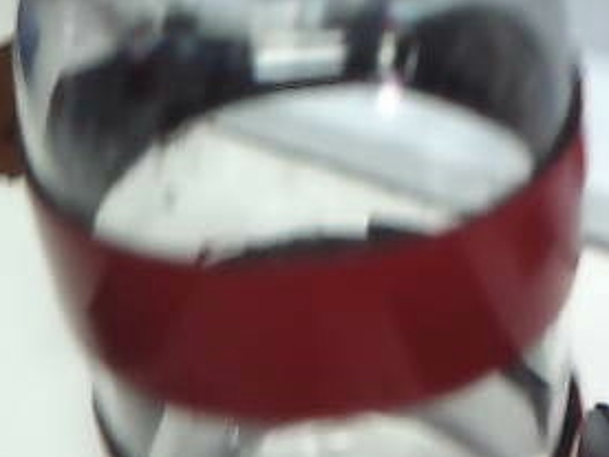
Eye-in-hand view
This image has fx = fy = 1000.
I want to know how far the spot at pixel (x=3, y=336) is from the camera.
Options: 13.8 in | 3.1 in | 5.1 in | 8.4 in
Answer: 8.4 in
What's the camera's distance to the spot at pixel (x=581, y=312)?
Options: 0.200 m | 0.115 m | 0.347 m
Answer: 0.200 m
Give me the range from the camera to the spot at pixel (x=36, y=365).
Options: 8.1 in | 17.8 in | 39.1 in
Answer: 8.1 in
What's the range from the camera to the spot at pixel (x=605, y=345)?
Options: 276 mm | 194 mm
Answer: 194 mm
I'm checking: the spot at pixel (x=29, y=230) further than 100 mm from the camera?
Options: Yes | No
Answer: Yes
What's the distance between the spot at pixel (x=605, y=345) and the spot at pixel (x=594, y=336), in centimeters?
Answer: 0.3 cm
